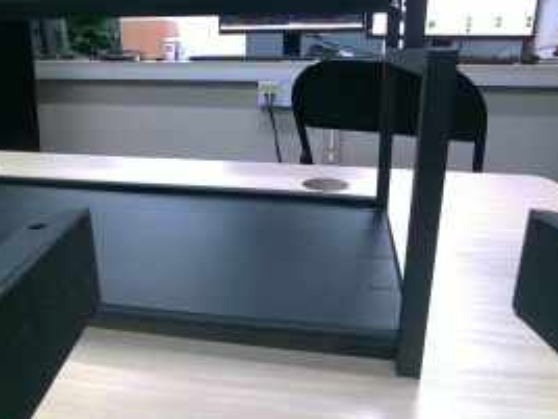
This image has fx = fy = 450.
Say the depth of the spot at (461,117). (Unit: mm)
About 1004 mm from the camera.
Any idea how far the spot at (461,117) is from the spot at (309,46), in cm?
Straight line: 112.1 cm.
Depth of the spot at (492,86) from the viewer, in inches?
It's 56.9 in away.
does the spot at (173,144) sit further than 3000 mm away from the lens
No.
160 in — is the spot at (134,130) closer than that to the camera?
Yes.
